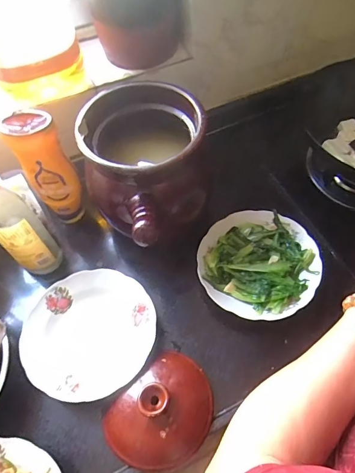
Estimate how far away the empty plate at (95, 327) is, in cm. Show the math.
Edge pixels: (19, 336), (155, 335)
True size ≈ 20.8 cm
Size in pixels = sqrt((155 - 19)^2 + (336 - 335)^2) = 136 px
Focal length ≈ 370 px
Distance from the camera = focal length * true size / size in pixels = 370 * 20.8 / 136 = 56.6 cm
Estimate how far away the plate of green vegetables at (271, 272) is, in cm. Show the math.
Edge pixels: (196, 266), (323, 266)
True size ≈ 21.3 cm
Size in pixels = 323 - 196 = 127 px
Distance from the camera = focal length * true size / size in pixels = 370 * 21.3 / 127 = 62.1 cm
